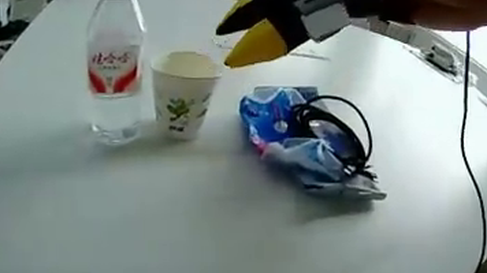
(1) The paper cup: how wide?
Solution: 5.5 cm
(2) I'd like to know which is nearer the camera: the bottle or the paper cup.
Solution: The bottle
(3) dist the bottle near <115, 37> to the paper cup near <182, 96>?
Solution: 8.6 cm
